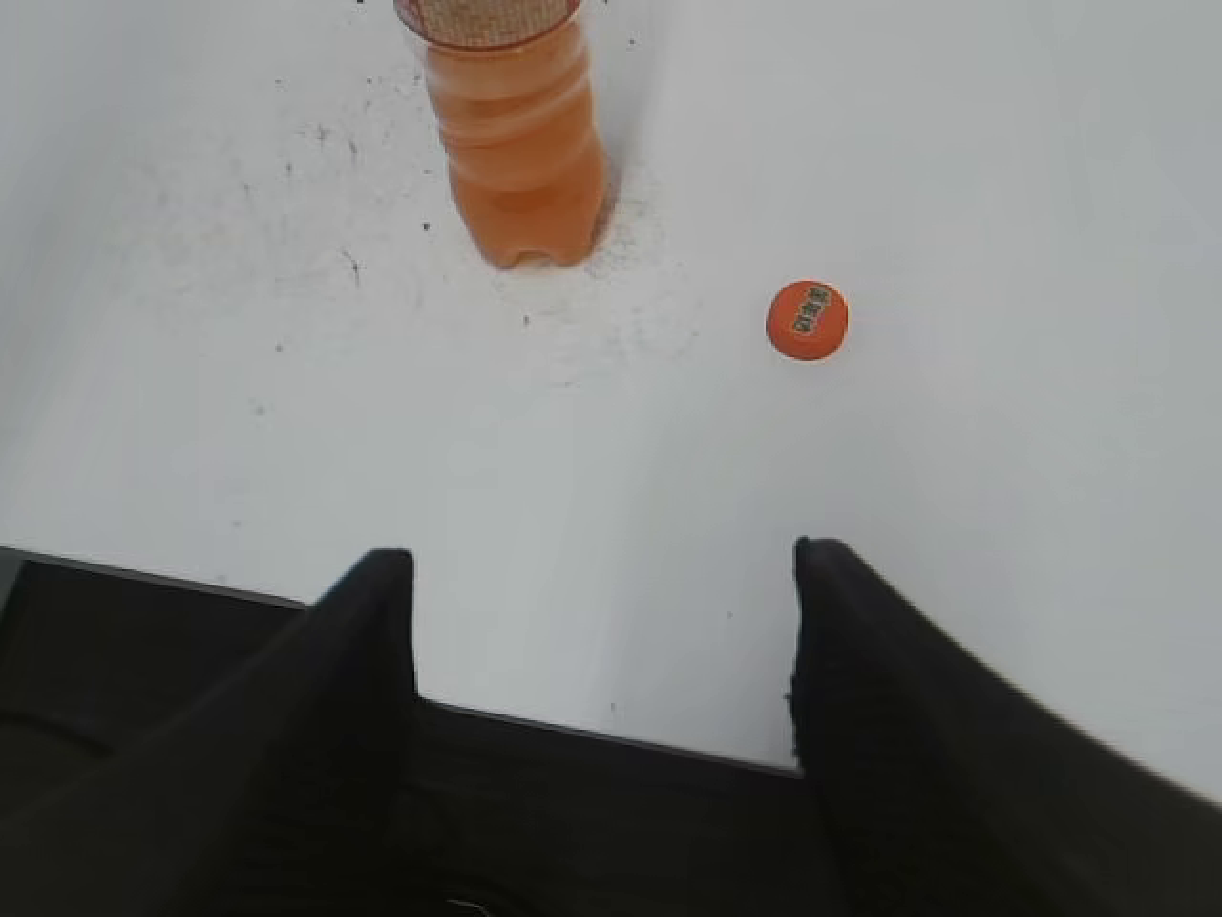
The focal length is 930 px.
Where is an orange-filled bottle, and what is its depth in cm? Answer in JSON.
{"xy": [506, 62], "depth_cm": 28.0}
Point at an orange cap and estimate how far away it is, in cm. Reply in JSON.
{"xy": [808, 319], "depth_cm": 34.1}
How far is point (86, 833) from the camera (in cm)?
6.4
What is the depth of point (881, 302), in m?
0.356
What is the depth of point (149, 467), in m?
0.338
